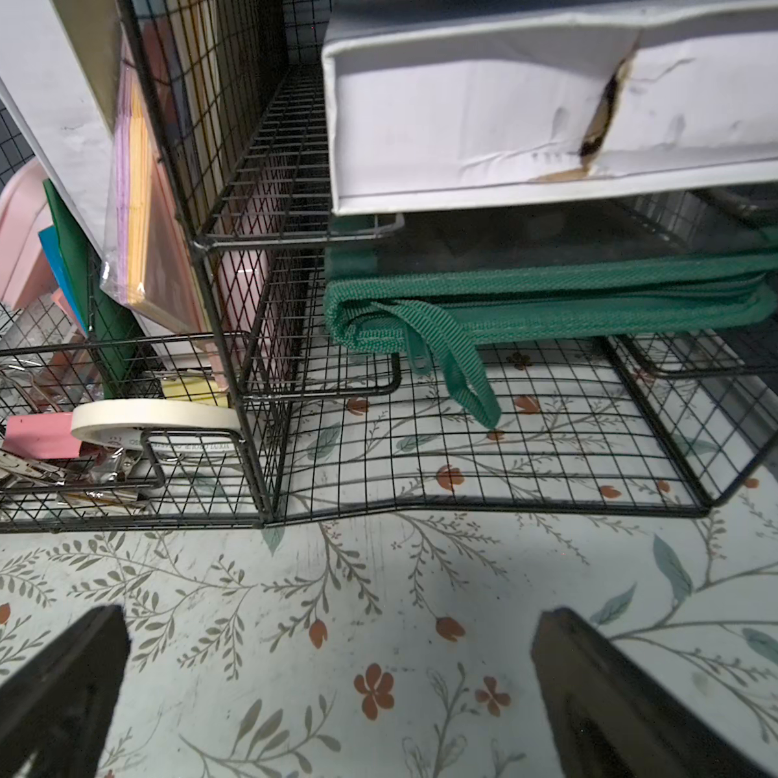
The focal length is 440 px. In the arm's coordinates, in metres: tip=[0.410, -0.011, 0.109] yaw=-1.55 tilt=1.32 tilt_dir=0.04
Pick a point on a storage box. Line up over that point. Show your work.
Storage box: pixel (524, 104)
Spot straight below the gripper: (359, 752)
Gap right in the picture: about 0.058 m
Gap up in the picture: about 0.103 m
Picture right, in the arm's axes = (cos(yaw), sin(yaw)) = (cos(-1.55), sin(-1.55)) = (0.021, -1.000)
Picture up, in the arm's axes = (-sin(yaw), cos(yaw)) = (1.000, 0.021)
Move = gap right * picture right + gap up * picture up = 0.058 * (0.021, -1.000) + 0.103 * (1.000, 0.021) = (0.104, -0.056) m
New position = tip + move = (0.410, -0.011) + (0.104, -0.056) = (0.514, -0.067) m
Distance to move = sqrt(0.104^2 + (-0.056)^2) = 0.118 m
Lined up before moving (within 0.02 m)? 0.118 >= 0.02, so no
